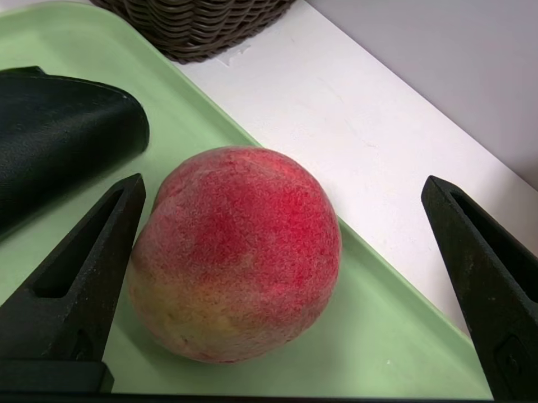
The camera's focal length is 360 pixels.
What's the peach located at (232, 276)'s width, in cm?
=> 5.7
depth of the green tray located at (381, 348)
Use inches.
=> 6.6
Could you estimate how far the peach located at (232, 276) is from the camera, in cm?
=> 9.6
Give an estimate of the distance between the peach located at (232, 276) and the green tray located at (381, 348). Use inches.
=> 4.3
